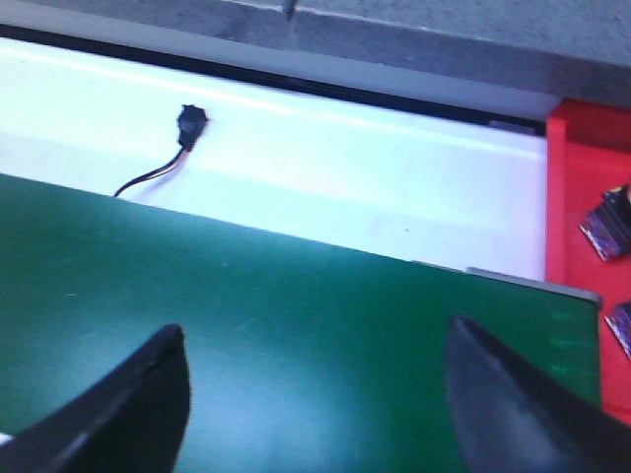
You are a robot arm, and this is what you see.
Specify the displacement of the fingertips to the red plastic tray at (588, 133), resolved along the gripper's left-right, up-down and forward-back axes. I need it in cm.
21.9 centimeters right, 0.4 centimeters up, 28.8 centimeters forward
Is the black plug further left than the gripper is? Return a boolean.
True
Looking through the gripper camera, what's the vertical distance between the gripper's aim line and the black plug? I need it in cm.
1.1 centimeters up
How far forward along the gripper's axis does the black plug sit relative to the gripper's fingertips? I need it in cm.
31.4 centimeters
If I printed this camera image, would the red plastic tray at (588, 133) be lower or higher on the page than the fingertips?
Higher
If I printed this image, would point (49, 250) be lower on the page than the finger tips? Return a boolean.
False
